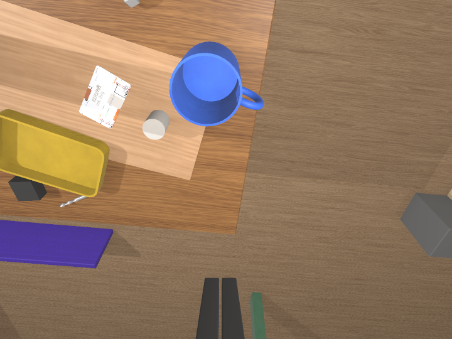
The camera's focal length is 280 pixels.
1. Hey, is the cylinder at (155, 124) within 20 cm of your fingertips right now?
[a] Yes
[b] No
b
